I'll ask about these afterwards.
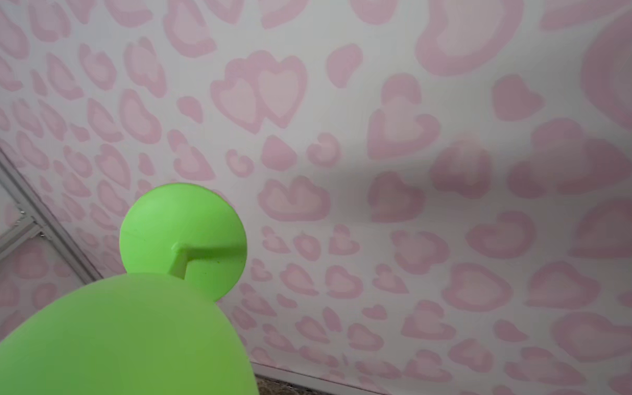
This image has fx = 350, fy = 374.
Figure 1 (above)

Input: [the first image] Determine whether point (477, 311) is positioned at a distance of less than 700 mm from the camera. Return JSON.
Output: {"answer": true}
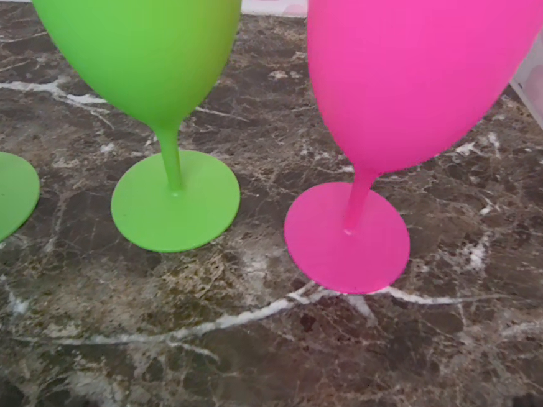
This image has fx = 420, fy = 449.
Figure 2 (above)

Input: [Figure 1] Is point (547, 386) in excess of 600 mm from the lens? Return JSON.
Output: {"answer": false}
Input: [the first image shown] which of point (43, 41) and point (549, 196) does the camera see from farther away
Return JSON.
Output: {"answer": "point (43, 41)"}
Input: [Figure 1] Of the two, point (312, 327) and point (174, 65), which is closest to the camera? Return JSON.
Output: {"answer": "point (174, 65)"}
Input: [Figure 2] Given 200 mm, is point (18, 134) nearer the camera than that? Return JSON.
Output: {"answer": false}
